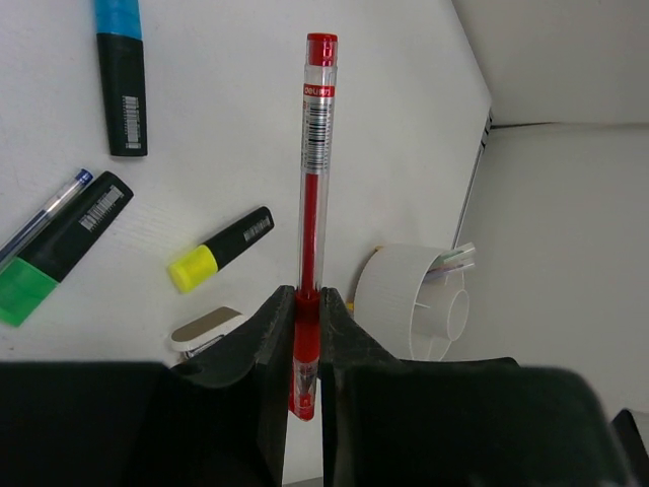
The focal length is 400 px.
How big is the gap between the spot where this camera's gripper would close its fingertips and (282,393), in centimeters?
4.7

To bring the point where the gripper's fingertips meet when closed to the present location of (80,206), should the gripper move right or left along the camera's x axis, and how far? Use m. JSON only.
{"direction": "left", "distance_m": 0.142}

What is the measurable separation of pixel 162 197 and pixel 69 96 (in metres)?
0.085

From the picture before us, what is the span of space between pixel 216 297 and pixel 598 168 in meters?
0.744

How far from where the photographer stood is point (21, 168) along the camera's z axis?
225 millimetres

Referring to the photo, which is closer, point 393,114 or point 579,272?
point 393,114

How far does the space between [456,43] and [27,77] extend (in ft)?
1.926

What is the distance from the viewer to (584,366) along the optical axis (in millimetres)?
657

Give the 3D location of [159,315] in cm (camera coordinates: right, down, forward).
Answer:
(-12.4, 5.0, 30.4)

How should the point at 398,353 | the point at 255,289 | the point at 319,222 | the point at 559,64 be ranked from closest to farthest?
the point at 319,222
the point at 255,289
the point at 398,353
the point at 559,64

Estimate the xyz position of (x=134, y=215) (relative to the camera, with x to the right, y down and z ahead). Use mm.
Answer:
(-132, -24, 278)

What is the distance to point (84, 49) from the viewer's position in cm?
24.0

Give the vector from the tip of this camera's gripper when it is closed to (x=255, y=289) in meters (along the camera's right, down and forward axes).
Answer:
(-0.056, 0.021, 0.225)

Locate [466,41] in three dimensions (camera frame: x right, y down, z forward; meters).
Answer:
(0.238, -0.340, 0.640)

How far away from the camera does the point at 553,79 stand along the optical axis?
26.27 inches

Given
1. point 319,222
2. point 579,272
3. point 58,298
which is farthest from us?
point 579,272

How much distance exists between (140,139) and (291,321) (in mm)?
197

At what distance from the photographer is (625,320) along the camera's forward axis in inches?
25.31

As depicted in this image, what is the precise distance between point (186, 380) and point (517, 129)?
3.099 ft

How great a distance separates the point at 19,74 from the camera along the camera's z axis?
8.60 inches

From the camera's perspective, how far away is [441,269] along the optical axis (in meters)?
0.471

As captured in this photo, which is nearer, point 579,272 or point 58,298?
point 58,298

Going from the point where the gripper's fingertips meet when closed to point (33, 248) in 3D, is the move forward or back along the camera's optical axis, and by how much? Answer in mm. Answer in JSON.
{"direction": "forward", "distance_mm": 76}

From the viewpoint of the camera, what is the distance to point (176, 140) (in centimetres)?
29.4

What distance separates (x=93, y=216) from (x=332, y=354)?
0.727ft

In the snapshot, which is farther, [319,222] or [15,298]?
[15,298]

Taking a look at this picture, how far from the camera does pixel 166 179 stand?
29.3 cm
